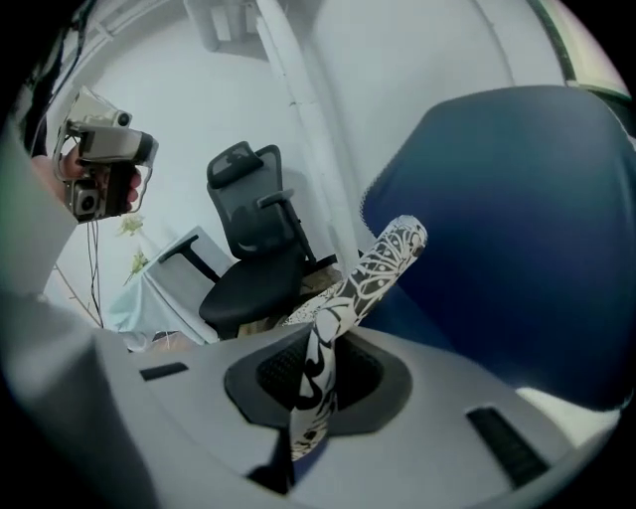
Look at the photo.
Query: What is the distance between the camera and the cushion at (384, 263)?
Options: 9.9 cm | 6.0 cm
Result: 9.9 cm
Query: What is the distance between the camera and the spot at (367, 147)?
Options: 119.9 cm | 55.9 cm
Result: 55.9 cm
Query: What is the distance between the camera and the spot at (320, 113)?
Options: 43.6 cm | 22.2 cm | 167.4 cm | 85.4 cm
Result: 43.6 cm
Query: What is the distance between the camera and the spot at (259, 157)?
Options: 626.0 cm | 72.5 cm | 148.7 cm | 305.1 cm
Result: 72.5 cm
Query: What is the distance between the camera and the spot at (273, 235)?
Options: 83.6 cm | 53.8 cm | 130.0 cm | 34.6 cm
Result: 83.6 cm
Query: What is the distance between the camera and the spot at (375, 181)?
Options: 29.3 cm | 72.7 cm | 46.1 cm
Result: 29.3 cm
